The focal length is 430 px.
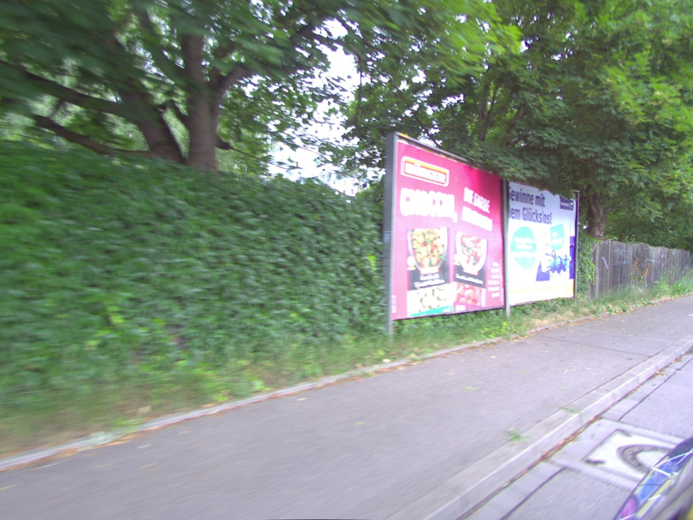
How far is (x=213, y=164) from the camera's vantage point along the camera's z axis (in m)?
5.50

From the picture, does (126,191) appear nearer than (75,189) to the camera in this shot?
No

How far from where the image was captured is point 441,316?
7323mm

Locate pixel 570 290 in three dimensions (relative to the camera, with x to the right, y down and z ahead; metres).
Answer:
(5.61, 0.74, 11.22)

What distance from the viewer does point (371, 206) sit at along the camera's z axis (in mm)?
6489

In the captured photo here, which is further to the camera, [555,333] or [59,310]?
[555,333]

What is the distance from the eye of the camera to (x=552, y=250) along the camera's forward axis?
10.6 m

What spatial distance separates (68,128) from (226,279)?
7.62 ft

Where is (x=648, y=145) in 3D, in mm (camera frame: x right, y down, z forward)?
(4720, -1724, 7039)

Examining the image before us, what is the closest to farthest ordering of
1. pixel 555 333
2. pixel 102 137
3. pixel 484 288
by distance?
1. pixel 102 137
2. pixel 555 333
3. pixel 484 288

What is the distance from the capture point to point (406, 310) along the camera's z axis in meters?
6.61

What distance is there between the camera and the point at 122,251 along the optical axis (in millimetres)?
3746

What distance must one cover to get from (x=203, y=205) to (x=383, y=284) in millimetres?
2928

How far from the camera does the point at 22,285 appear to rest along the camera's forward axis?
3.19 metres

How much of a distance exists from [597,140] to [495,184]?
194cm

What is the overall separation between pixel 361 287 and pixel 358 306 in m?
0.26

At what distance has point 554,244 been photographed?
1061cm

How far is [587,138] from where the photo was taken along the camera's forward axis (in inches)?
283

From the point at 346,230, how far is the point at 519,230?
5.15 m

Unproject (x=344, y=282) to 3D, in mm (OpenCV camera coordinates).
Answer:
(-26, 286, 5789)

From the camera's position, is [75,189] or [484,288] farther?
[484,288]

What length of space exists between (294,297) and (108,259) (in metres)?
2.12

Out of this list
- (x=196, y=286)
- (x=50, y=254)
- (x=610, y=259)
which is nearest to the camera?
(x=50, y=254)
